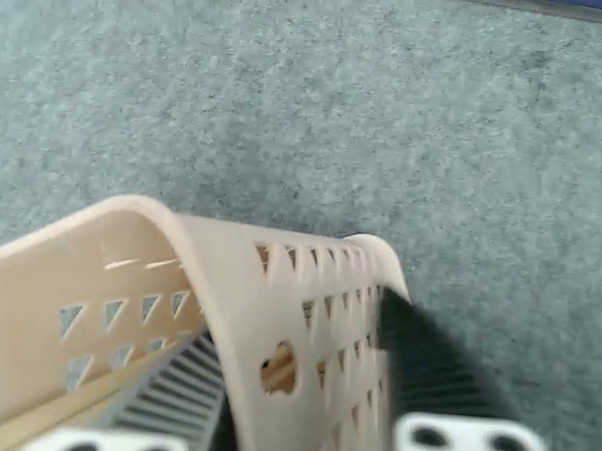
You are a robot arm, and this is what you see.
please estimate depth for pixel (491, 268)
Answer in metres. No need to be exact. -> 0.22 metres.
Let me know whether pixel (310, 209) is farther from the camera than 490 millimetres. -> No.
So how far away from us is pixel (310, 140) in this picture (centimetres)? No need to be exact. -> 24 centimetres.
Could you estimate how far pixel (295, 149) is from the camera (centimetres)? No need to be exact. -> 24 centimetres.
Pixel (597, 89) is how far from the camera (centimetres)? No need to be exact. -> 23 centimetres.
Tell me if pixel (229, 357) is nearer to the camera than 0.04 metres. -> No.
